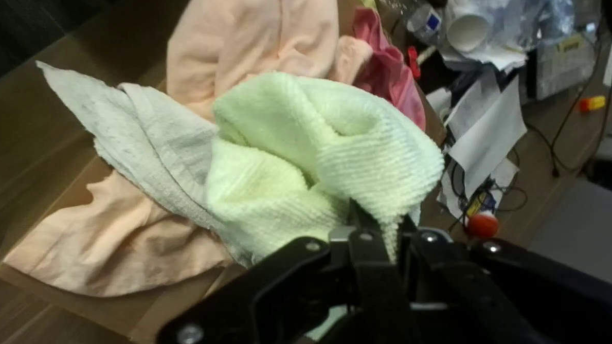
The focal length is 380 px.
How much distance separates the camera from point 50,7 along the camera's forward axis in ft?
3.537

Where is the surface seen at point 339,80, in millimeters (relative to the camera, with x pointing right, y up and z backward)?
(37, 103, -424)

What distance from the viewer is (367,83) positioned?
18.25 inches

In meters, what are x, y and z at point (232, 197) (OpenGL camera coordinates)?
(-0.031, -0.011, -0.158)

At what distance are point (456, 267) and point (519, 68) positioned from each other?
1.054 meters

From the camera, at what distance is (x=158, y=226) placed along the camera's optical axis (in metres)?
0.352

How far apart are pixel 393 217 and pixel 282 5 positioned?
0.295 meters

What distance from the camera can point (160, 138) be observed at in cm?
33.6

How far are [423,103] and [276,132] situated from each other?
0.400 meters

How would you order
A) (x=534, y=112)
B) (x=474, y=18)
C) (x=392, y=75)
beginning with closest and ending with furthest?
(x=392, y=75) → (x=474, y=18) → (x=534, y=112)

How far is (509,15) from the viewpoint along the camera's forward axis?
833 millimetres

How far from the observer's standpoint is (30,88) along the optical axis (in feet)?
1.699

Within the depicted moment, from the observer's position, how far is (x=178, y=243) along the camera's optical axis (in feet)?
1.218

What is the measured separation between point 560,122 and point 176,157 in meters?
1.290

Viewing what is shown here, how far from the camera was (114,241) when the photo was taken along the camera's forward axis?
1.072 ft

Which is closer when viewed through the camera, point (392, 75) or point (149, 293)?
point (149, 293)

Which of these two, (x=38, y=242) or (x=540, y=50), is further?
(x=540, y=50)

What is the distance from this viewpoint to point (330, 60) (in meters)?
0.395

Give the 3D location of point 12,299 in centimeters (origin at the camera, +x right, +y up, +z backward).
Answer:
(-42.9, -18.5, -55.5)

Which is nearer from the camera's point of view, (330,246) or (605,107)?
(330,246)

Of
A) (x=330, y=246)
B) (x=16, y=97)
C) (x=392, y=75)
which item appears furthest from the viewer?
(x=16, y=97)

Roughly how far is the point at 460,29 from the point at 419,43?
86mm

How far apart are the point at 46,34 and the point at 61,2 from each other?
0.339 ft
